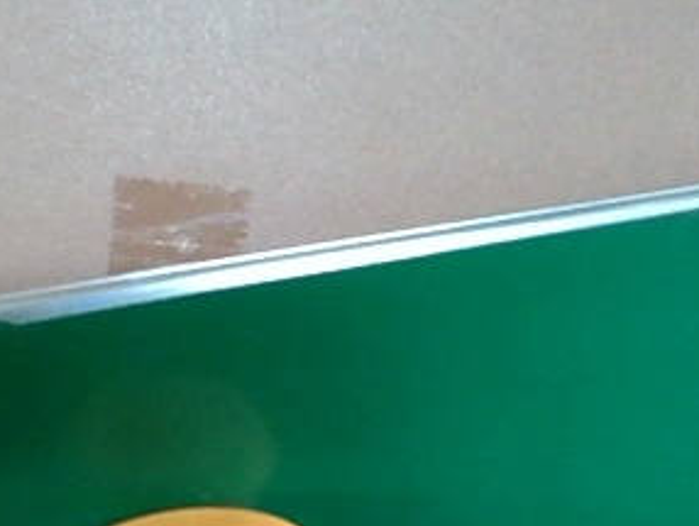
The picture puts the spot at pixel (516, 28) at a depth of 218 mm.
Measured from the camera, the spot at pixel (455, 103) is 216 mm away.
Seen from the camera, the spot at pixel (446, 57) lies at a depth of 215 mm.
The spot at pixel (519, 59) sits 219 mm from the camera.
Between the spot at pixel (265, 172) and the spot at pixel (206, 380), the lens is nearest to the spot at pixel (206, 380).
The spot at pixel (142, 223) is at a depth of 203 mm.
